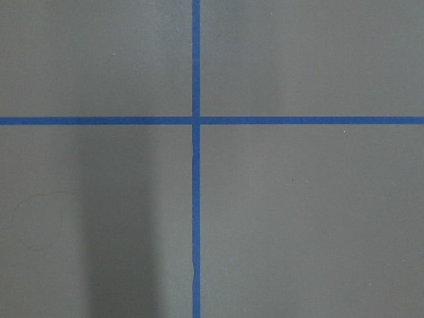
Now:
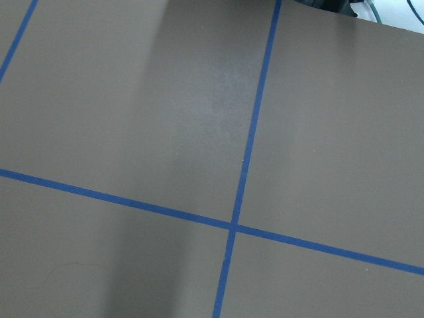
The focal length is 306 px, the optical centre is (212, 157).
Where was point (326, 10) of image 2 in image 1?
out of view
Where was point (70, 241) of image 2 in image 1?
[26, 174]
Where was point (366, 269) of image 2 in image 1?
[344, 132]
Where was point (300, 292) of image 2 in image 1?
[278, 170]
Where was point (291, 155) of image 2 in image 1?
[245, 25]
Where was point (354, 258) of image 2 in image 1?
[330, 124]
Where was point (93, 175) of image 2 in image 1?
[28, 99]
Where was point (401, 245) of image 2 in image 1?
[379, 99]
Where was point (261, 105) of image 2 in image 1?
out of view
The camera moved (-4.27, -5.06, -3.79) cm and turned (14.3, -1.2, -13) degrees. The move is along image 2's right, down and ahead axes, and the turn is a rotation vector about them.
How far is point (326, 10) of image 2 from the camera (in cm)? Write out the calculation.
Match in image 1: out of view, so can't triangulate
Depth ≈ 54.4 cm
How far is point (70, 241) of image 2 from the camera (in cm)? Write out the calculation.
Match in image 1: (26, 174)
Lens distortion: small
Without the rotation = (26, 174) rotated by (-14.3, 1.2, 13) degrees = (22, 209)
Disparity in x = 22 − 70 = -48 px
Pixels from centre = 22 − 212 = -190 px
Depth = (focal length × move right − pixels from centre × move ahead) ÷ disparity = (306 × (-4.27) − (-190) × (-3.79)) ÷ (-48) = (-1306.62 − 720.1) ÷ (-48) = -2026.72 ÷ (-48) = 42.2 cm
